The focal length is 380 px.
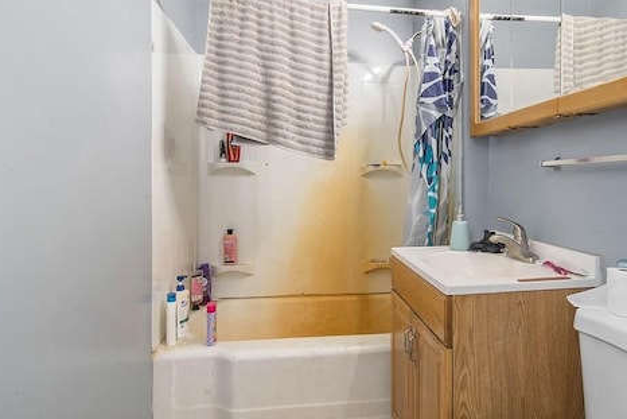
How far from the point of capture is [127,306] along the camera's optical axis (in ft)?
4.74

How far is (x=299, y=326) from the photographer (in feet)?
7.95

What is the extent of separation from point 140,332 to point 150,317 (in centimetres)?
11

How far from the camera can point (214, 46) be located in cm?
163

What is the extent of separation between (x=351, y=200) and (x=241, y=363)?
1196mm

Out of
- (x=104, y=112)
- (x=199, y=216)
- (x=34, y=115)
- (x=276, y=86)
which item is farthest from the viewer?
(x=199, y=216)

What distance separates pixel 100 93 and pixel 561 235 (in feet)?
5.01

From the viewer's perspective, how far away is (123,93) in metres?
1.38

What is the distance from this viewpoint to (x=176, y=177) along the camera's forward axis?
6.70 feet

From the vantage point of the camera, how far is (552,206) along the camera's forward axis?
1233mm

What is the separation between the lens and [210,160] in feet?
7.94

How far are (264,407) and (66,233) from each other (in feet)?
3.62

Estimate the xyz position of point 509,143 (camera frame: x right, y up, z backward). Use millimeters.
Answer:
(804, 270, -1490)

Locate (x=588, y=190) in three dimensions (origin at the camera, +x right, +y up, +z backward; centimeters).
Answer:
(81, 6, -106)

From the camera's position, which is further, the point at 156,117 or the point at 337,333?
the point at 337,333

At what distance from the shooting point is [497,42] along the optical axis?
1.43m

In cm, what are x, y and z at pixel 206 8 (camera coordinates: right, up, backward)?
(-65, 125, -239)

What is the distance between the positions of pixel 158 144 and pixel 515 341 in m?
1.57

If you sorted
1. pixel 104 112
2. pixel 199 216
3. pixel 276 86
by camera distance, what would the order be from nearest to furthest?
pixel 104 112 → pixel 276 86 → pixel 199 216

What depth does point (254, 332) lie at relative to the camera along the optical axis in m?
2.39

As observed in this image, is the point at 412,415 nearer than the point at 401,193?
Yes

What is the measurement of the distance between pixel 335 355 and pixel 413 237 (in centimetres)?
62
